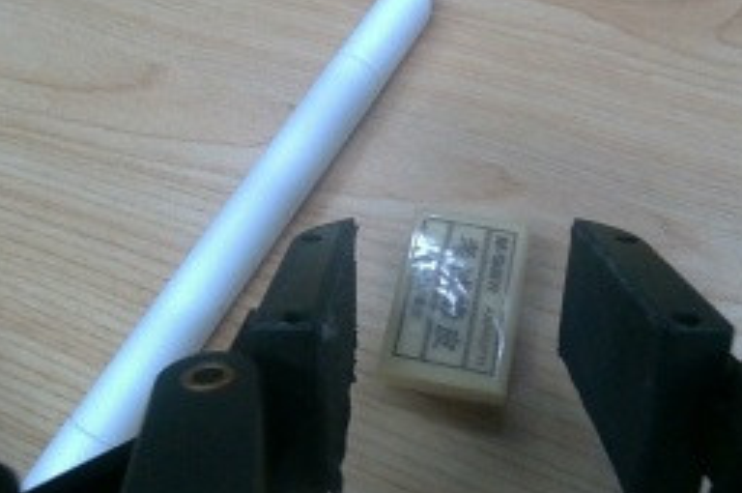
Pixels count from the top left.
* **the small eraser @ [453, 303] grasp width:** 2.1 centimetres
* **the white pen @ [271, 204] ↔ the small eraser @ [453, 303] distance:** 4.3 centimetres
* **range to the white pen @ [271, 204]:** 12.7 centimetres
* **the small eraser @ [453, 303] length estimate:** 3.3 centimetres
